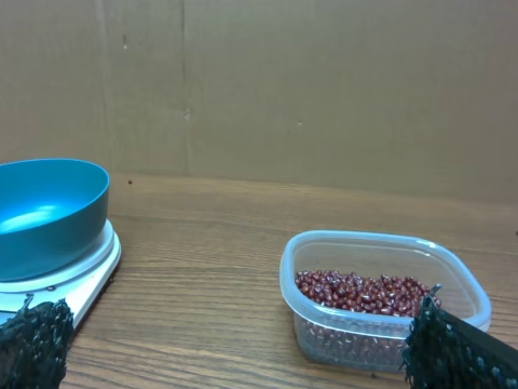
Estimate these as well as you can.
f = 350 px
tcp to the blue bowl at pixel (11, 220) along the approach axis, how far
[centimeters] Around 27.2 centimeters to go.
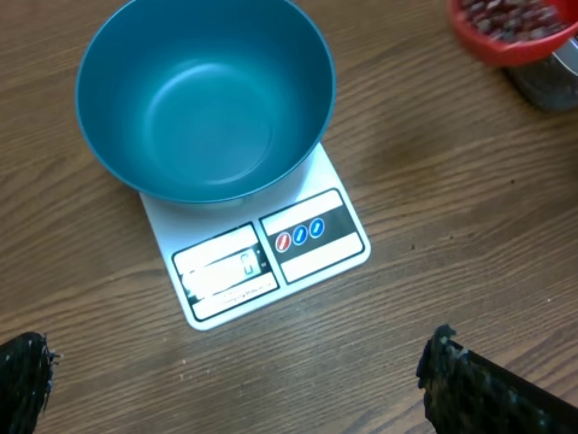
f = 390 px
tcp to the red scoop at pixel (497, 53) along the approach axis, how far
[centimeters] Around 15.2 centimeters to go.
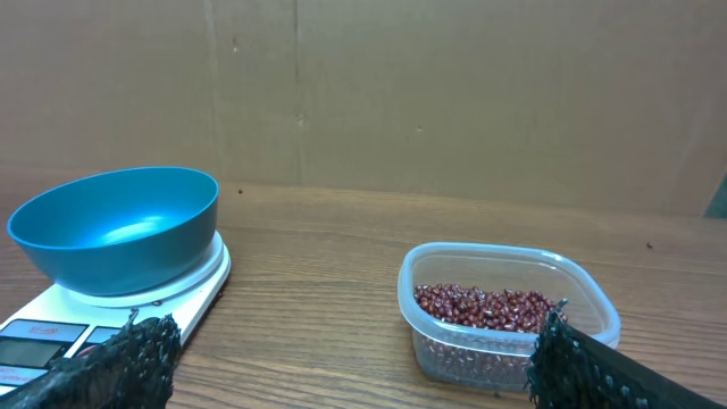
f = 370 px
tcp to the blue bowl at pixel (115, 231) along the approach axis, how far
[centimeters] Around 27.3 centimeters to go.
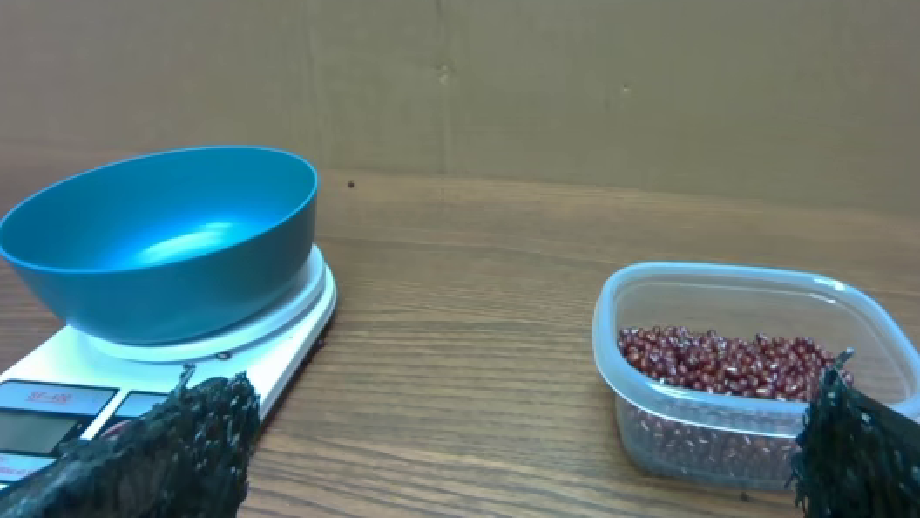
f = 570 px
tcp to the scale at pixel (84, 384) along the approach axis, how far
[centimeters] Around 16.6 centimeters to go.
